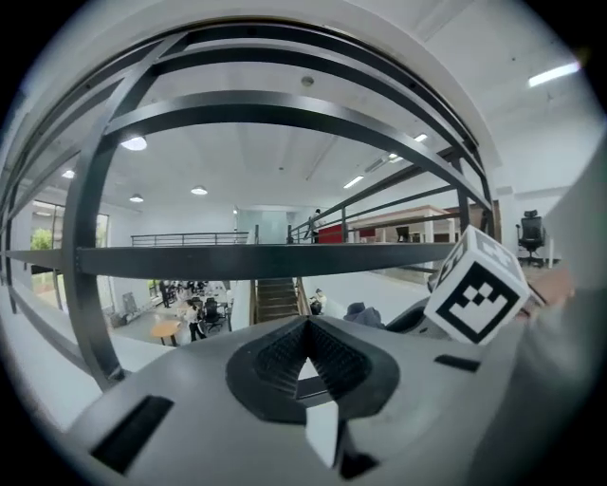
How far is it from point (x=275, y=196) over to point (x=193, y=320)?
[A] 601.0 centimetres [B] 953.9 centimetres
A
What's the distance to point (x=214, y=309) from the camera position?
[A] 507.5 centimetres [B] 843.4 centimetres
A
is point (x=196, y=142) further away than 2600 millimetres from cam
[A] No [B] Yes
B
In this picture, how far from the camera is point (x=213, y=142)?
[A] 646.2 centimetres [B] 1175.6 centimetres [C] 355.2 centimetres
C
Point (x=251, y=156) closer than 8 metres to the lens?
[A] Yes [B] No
A
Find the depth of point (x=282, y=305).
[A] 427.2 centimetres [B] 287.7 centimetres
A
